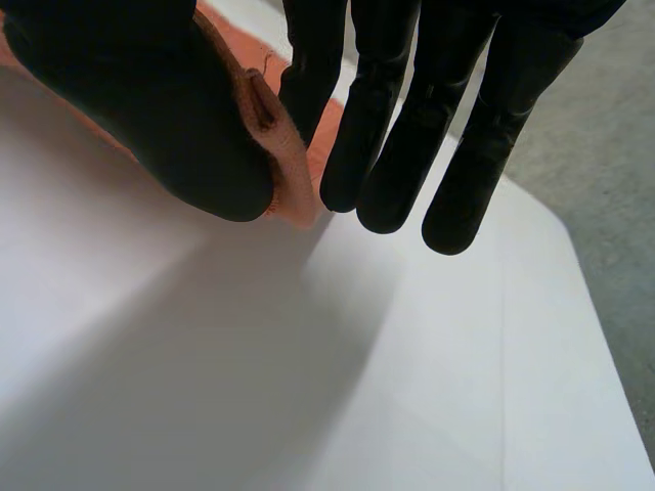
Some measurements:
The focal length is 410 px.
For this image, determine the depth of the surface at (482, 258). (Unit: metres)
0.349 m.
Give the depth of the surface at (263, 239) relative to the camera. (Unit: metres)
0.205 m.
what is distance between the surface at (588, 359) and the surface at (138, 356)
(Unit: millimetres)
351 mm.
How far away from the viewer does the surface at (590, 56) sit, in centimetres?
53.7 cm.
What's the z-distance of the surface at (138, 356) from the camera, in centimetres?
14.1 cm.
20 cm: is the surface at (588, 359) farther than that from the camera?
Yes.
